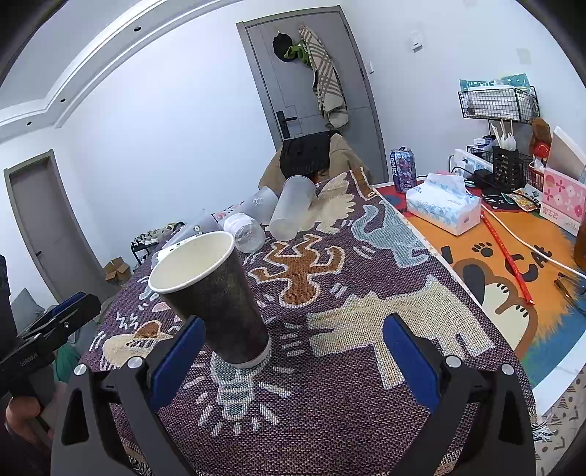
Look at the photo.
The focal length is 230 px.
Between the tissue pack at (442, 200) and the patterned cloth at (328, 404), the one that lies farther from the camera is the tissue pack.
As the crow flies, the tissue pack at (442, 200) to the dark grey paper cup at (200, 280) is 39.5 centimeters.
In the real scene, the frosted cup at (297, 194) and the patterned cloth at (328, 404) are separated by 44.5 centimeters, point to point.
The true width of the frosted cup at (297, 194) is 6.3 centimeters.
